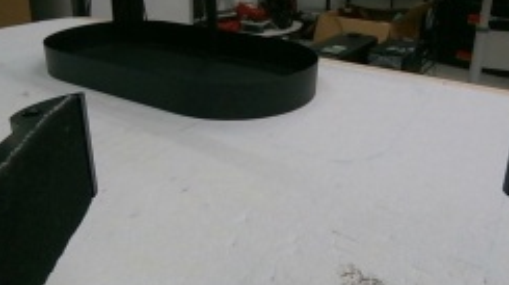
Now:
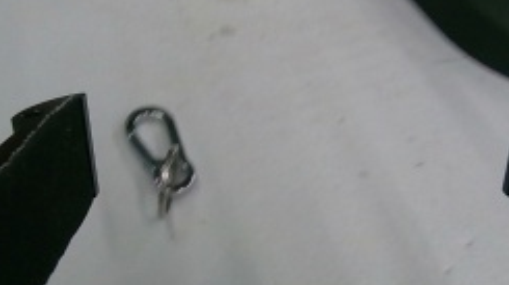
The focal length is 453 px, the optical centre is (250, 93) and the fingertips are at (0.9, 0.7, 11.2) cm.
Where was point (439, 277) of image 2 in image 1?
[227, 249]
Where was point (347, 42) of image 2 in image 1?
[99, 144]
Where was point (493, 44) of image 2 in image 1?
[217, 100]
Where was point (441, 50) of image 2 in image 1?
[183, 122]
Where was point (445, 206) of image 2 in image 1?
[217, 205]
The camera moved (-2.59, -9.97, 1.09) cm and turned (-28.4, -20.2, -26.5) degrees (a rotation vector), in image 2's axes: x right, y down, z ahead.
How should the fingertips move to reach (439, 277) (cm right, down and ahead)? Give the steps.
In image 1: (227, 249)
Lens distortion: small
Corrected for the turn = (227, 249) rotated by (28.4, 20.2, 26.5) degrees = (371, 36)
Parallax in y = 36 − 277 = -241 px
Pixels from centre = 36 − 93 = -57 px
Depth = (focal length × move down − pixels from centre × move ahead) / parallax = (453 × (-9.97) − (-57) × 1.09) / (-241) = (-4516.41 − (-62.13)) / (-241) = -4454.28 / (-241) = 18.5 cm
Right of the camera = (x − centre x) × depth / focal length = (439 − 250) × 18.5 / 453 = 7.7 cm
Down from the camera = (y − centre y) × depth / focal length = (277 − 93) × 18.5 / 453 = 7.5 cm
Offset = (right, down, depth) − fingertips = (7.7, 7.5, 18.5) − (0.9, 0.7, 11.2) = (6.8, 6.8, 7.3) cm
Is that point where the fingertips would close? no
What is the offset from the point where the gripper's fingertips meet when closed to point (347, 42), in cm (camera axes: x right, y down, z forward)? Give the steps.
In image 1: (99, 144)
Lens distortion: small
Corrected for the turn = (99, 144) rotated by (28.4, 20.2, 26.5) degrees = (303, -121)
Parallax in y = -121 − 42 = -163 px
Pixels from centre = -121 − 93 = -214 px
Depth = (focal length × move down − pixels from centre × move ahead) / parallax = (453 × (-9.97) − (-214) × 1.09) / (-163) = (-4516.41 − (-233.26)) / (-163) = -4283.15 / (-163) = 26.3 cm
Right of the camera = (x − centre x) × depth / focal length = (347 − 250) × 26.3 / 453 = 5.6 cm
Down from the camera = (y − centre y) × depth / focal length = (42 − 93) × 26.3 / 453 = -3.0 cm
Offset = (right, down, depth) − fingertips = (5.6, -3.0, 26.3) − (0.9, 0.7, 11.2) = (4.7, -3.7, 15.1) cm
Is that point where the fingertips would close? no
